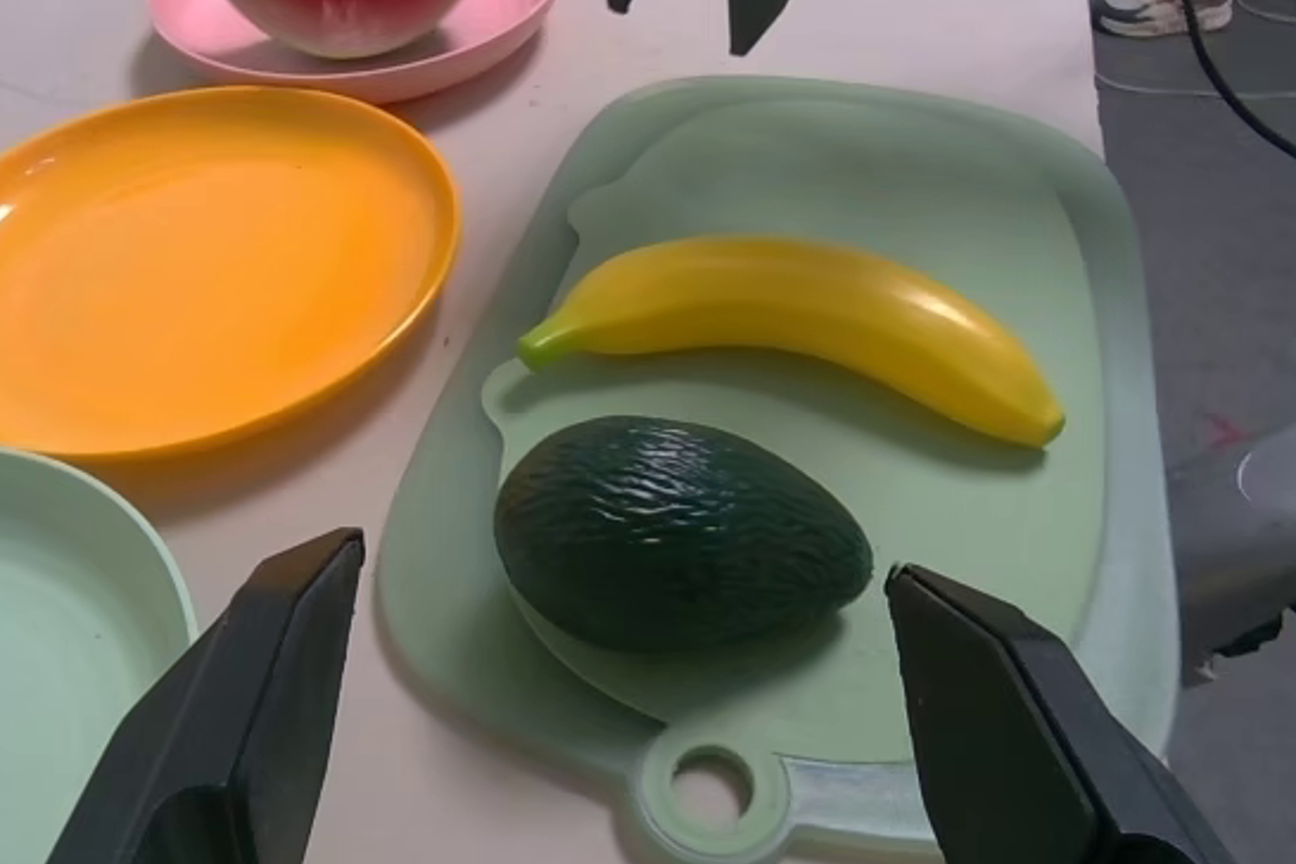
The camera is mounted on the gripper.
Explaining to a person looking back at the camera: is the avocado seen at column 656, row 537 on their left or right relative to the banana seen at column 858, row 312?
right
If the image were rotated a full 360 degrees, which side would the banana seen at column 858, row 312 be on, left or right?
right
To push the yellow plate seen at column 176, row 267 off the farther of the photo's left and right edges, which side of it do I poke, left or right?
left
